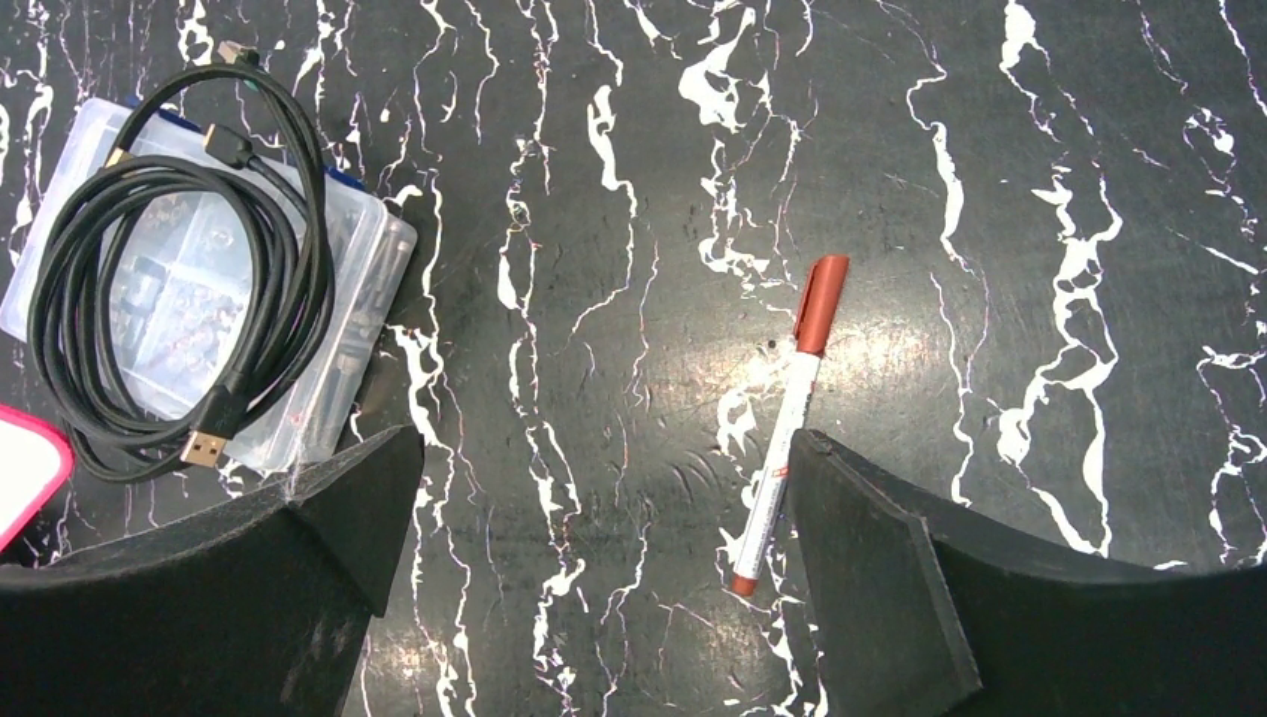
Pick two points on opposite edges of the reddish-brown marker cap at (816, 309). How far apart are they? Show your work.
Physical span ≈ 4.1 cm
Opposite edges: (804, 351), (832, 255)
Apparent span = √((832 - 804)² + (351 - 255)²) = 100 px
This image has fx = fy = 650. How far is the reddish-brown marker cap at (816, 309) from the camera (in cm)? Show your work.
Distance = focal length × physical span / apparent span = 650 × 4.1 / 100 = 26.6 cm
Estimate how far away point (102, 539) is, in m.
0.370
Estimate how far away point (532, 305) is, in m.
0.306
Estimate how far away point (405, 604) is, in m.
0.307
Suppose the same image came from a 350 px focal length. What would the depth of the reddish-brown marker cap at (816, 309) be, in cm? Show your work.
Distance = focal length × physical span / apparent span = 350 × 4.1 / 100 = 14.3 cm
